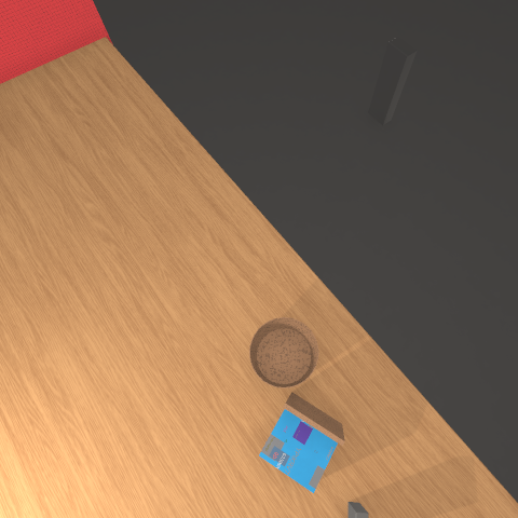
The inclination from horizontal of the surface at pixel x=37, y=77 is 0 degrees.
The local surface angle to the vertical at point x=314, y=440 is 90 degrees.
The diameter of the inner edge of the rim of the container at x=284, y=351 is 5.2 inches.
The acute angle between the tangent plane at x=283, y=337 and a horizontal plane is 0 degrees.
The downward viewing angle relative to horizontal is 67 degrees.
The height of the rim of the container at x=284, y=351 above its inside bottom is 2.2 inches.
